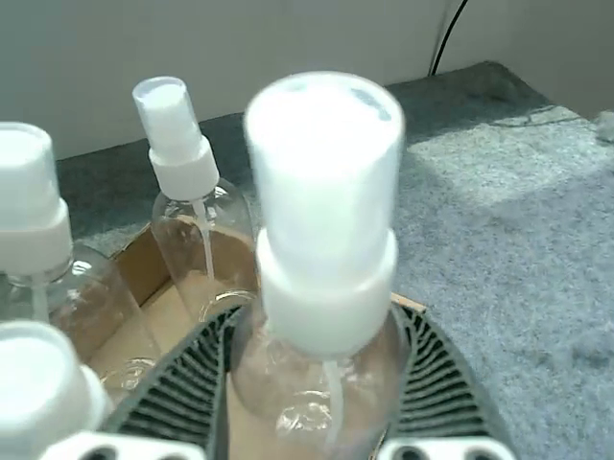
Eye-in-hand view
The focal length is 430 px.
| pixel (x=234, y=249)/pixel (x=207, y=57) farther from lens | pixel (x=207, y=57) |
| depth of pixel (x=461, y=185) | 13.1 inches |
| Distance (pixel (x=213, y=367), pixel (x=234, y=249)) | 4.1 inches |
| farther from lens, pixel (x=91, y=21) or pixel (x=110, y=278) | pixel (x=91, y=21) |
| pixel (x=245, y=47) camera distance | 14.4 inches |
